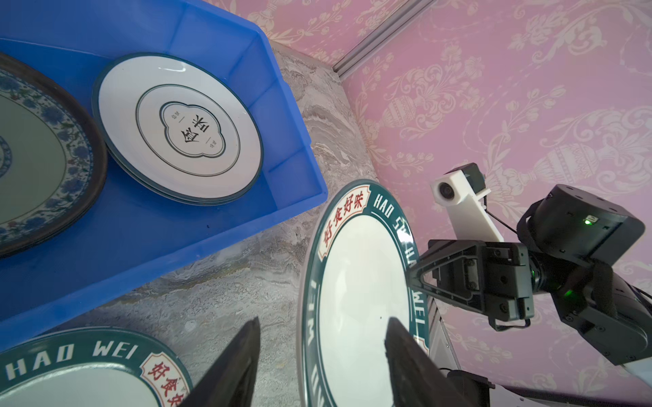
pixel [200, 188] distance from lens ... 26 centimeters
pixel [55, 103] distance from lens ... 19 centimeters
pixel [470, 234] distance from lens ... 26 centimeters
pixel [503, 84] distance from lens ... 53 centimeters
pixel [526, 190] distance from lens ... 55 centimeters
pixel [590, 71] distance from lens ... 46 centimeters
